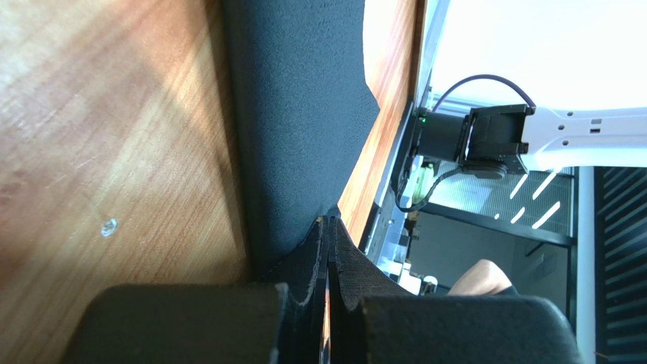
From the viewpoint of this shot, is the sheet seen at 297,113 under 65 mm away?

No.

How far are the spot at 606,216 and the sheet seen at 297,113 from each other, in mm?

4707 mm.

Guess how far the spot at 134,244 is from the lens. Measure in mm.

61 mm.

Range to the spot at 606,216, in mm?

3577 mm.

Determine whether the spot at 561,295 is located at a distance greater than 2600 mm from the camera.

Yes.

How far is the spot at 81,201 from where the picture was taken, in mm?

49 mm.

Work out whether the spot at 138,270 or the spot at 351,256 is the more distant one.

The spot at 351,256.

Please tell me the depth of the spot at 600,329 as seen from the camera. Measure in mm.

3085 mm.

